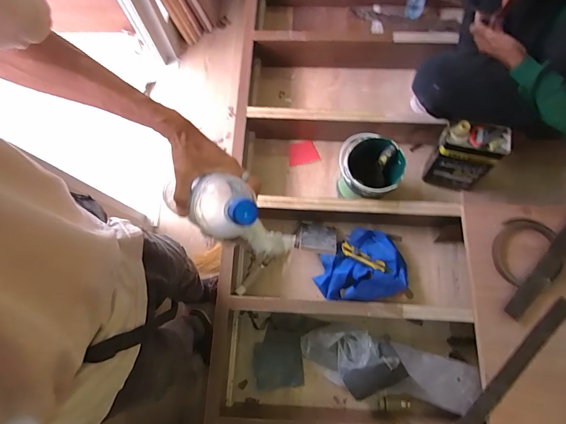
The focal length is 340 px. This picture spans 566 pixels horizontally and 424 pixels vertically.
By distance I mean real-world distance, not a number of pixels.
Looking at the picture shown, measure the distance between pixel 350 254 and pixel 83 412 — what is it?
77.7 cm

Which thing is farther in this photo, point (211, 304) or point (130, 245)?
point (211, 304)

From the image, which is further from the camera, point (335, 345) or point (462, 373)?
point (335, 345)

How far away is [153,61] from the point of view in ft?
5.118

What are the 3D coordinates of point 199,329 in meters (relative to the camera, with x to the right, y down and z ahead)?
(-0.287, 0.401, 1.147)

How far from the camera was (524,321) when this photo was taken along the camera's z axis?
0.836 metres

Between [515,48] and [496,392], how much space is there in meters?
0.839

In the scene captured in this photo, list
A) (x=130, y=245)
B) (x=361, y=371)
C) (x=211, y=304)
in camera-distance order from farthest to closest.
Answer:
(x=211, y=304) > (x=361, y=371) > (x=130, y=245)

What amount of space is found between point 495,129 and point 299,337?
834 mm

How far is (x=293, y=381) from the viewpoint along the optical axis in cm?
98.3

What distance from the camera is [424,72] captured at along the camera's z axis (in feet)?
2.911

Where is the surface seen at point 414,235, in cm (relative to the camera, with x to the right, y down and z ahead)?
(43.3, 7.7, 110.7)

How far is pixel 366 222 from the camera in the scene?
1.146 meters

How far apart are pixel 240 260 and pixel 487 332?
695 millimetres

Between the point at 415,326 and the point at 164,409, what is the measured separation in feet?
2.880

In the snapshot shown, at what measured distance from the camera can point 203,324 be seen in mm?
1169

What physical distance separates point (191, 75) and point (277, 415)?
4.633 ft

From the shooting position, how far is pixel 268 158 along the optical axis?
1.192 m

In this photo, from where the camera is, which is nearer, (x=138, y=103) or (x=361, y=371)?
(x=138, y=103)

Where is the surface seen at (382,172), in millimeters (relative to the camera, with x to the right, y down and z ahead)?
(304, -120, 1025)

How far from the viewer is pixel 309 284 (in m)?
1.086

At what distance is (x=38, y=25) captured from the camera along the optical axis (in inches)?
10.92

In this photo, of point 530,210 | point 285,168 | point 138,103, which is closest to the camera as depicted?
point 138,103
